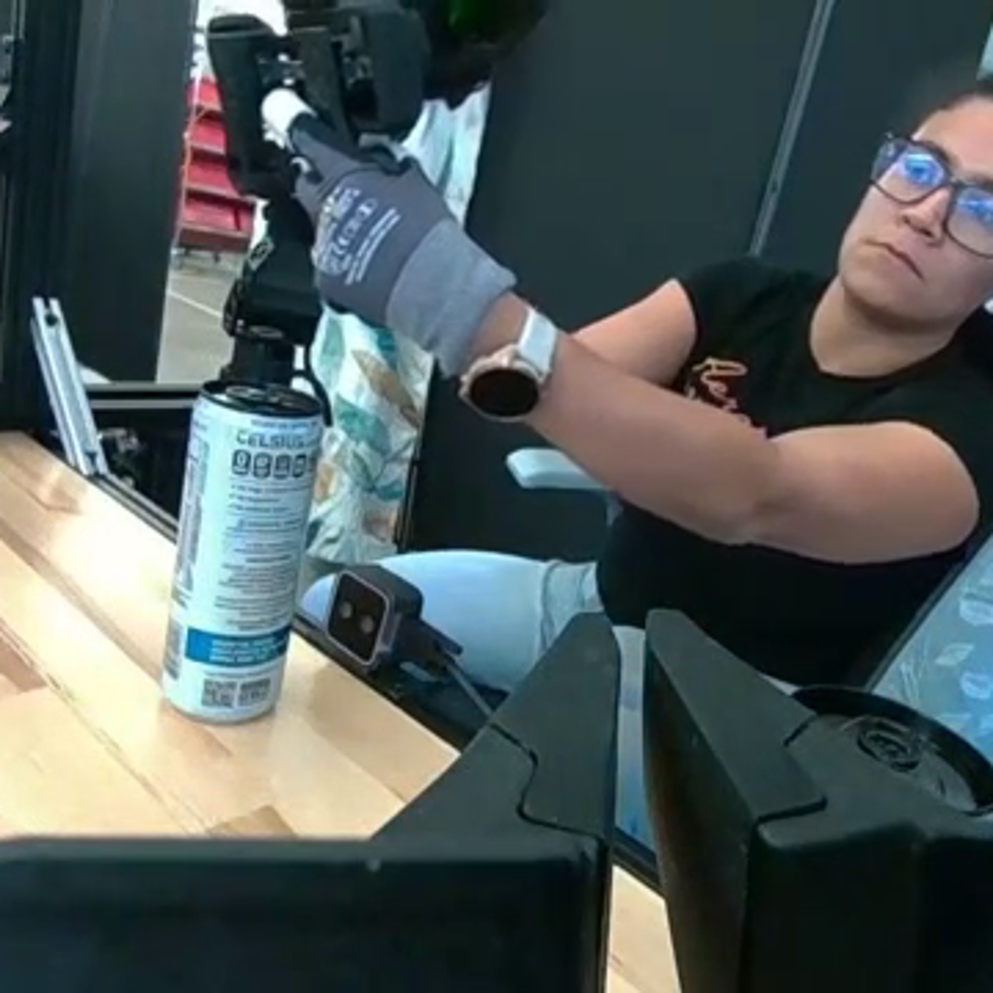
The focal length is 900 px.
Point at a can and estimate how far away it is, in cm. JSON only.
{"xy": [255, 423], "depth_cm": 39.2}
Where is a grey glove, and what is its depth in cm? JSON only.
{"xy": [404, 271], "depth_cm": 41.4}
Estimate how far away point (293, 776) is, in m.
0.410
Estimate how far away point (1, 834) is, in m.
0.335
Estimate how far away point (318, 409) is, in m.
0.416
